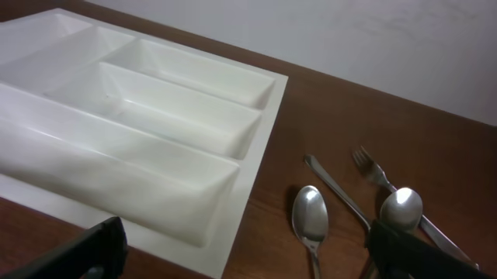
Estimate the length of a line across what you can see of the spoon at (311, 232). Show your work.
Actual size ≈ 3.3 cm
Edges: (294, 232), (327, 232)
Apparent size = 327 − 294 = 33 px
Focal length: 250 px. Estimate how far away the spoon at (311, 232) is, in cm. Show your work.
Distance = focal length × actual size ÷ apparent size = 250 × 3.3 ÷ 33 = 25.0 cm
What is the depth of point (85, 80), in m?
0.334
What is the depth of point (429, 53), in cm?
51.3
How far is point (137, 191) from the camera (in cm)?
26.1
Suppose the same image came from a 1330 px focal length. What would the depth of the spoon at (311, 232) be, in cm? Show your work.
Distance = focal length × actual size ÷ apparent size = 1330 × 3.3 ÷ 33 = 133.0 cm
